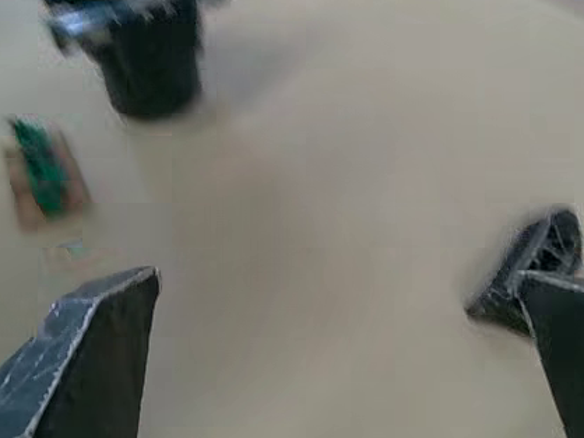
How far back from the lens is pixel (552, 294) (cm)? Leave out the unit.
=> 9.1
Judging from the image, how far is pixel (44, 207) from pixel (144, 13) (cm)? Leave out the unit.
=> 9.2
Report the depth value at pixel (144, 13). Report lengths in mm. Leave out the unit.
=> 232
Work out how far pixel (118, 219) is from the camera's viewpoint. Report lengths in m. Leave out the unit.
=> 0.228
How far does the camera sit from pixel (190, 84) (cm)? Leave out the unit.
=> 26.9
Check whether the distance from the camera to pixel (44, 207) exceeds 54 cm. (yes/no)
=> No.
